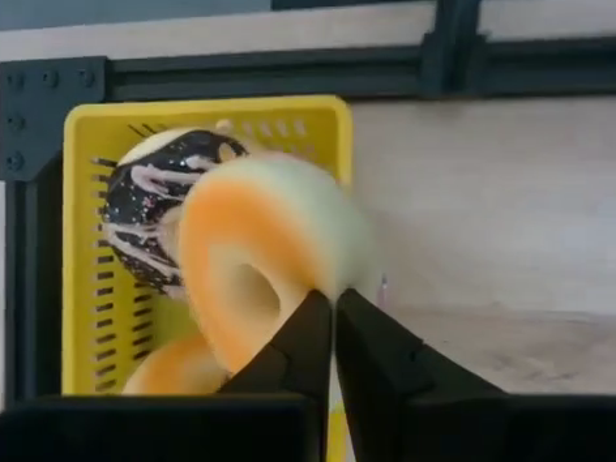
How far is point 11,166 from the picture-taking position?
203mm

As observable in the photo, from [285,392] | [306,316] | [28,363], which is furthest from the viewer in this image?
[28,363]

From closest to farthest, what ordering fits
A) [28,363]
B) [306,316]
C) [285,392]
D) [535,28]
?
[285,392] → [306,316] → [535,28] → [28,363]

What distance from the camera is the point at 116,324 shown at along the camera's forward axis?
19.0cm

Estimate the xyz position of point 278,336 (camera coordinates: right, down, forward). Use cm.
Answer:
(-0.5, 1.9, 7.7)

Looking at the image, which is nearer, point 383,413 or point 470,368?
point 383,413

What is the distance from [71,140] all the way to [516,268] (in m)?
0.20

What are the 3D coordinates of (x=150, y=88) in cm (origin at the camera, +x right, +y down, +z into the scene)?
(-7.4, -6.7, 19.8)

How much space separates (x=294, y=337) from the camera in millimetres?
76

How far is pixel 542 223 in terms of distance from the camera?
0.19m

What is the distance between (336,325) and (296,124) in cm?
9.3

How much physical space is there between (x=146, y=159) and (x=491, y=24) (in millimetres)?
161

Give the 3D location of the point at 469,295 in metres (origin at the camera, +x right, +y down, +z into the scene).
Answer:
(0.074, 0.030, 0.196)

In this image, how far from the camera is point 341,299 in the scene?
0.10 meters

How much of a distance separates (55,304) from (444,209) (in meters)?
0.20

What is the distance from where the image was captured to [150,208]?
0.16 metres

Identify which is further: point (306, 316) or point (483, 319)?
point (483, 319)

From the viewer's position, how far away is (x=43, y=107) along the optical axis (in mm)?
203

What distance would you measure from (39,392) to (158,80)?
168mm

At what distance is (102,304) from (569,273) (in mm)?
207

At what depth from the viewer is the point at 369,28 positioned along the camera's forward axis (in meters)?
0.20

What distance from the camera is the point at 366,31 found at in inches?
7.91
